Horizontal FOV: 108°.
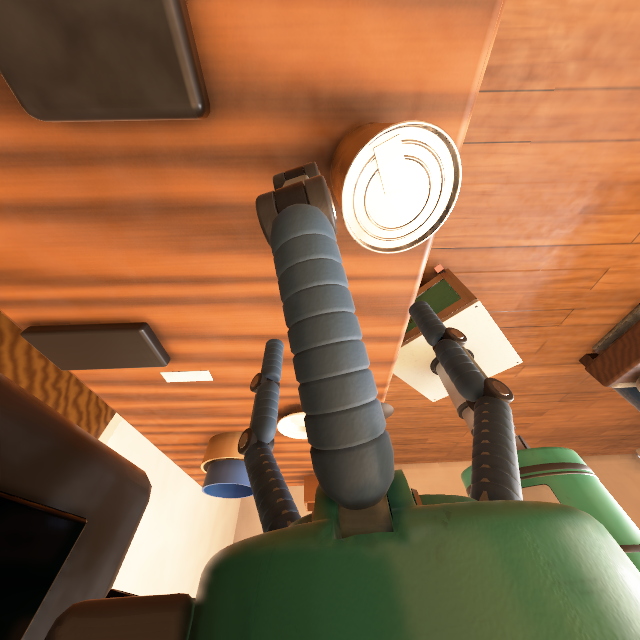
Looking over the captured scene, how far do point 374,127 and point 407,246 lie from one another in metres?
0.073

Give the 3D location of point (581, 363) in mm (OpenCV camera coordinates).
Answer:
(1845, 307, 1632)

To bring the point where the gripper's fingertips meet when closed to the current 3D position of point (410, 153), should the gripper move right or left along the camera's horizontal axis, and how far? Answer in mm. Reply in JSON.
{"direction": "right", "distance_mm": 37}

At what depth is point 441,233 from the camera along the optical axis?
1027mm

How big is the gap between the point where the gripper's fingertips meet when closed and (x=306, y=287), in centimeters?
12.9

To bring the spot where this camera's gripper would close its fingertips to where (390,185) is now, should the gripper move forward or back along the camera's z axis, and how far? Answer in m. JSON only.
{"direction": "back", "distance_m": 0.045}

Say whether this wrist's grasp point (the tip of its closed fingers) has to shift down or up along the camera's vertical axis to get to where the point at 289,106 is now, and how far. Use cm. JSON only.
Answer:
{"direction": "up", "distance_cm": 13.8}

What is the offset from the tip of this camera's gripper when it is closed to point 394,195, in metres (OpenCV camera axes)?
(0.033, -0.052, -0.040)

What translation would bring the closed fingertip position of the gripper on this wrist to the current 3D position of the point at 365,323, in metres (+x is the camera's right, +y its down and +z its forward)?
(0.051, 0.026, 0.138)

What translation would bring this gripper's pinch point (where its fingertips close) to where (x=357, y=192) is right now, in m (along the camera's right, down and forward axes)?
(0.011, -0.052, -0.041)

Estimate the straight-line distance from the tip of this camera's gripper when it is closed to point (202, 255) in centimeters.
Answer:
15.8

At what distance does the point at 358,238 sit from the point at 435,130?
0.206 feet

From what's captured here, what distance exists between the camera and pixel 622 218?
1012 mm

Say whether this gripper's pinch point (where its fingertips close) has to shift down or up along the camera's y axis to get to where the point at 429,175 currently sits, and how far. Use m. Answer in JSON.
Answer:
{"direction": "up", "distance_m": 0.059}

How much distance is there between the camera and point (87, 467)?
9.9 centimetres

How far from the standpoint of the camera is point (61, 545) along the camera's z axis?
86 millimetres

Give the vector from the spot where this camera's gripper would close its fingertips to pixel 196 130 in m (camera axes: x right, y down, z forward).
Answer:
(-0.106, -0.125, 0.004)

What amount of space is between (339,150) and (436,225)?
0.316 ft

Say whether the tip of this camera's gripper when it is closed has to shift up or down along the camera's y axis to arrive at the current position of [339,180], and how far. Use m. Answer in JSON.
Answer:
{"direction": "up", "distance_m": 0.066}

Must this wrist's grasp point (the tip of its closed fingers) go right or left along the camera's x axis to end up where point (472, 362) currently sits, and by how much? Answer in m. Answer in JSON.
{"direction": "right", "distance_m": 0.080}
